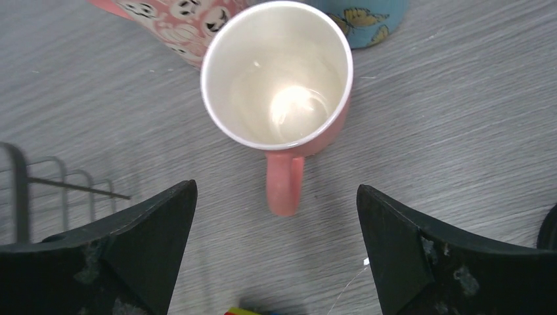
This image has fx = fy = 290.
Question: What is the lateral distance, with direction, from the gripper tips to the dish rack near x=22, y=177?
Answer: 15.0 cm left

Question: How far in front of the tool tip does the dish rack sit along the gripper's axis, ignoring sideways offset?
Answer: 1.5 cm

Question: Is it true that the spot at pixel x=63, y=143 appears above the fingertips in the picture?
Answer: yes

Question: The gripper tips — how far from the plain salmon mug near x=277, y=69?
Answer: 10.5 cm

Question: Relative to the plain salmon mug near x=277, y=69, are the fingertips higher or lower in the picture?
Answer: lower

